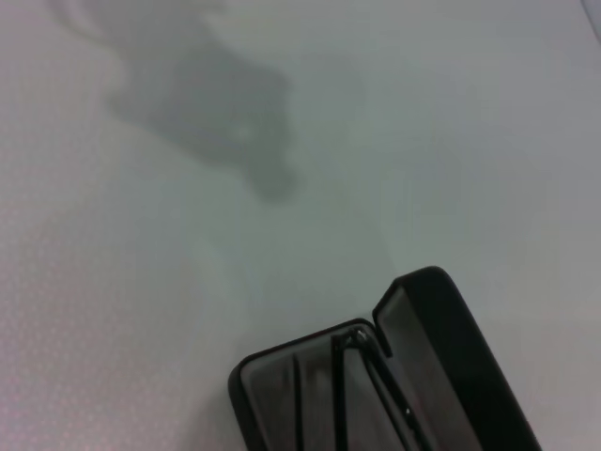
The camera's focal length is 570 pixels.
What is the depth value of the spot at x=432, y=176, in cm?
31.1
What is the true 3D distance from the spot at x=484, y=279 to the spot at x=315, y=178, in cm?
10.5
distance camera the spot at x=356, y=239
Measure in cm.
27.0
Tell me the distance from the viewpoint to the spot at x=488, y=296. Measure in cm.
29.5
Distance of the spot at x=484, y=279 from the lens, in cm?
29.8
depth of the spot at x=315, y=178
Measure in cm.
27.5
I need to know: is the spot at x=398, y=242 over 20 cm from the camera? Reply YES or NO.
YES
